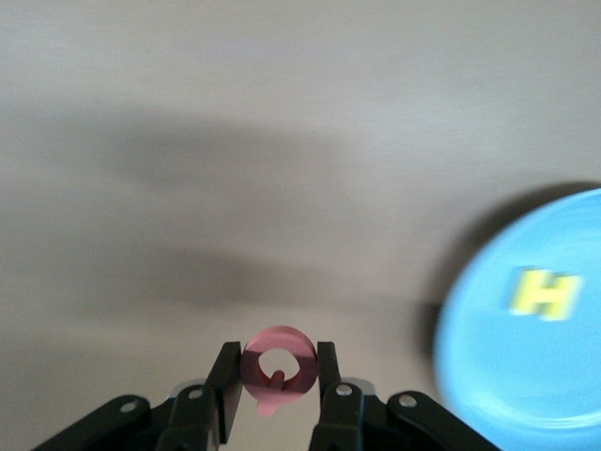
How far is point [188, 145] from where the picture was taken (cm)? 22.0 cm from the camera.
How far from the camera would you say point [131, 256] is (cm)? Depth: 23.7 cm.
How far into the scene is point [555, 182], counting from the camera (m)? Close to 0.224 m.
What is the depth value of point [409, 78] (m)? 0.210 m from the camera.
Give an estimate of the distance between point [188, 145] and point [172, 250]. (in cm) Best guess: 6.9 cm.
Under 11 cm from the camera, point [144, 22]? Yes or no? no
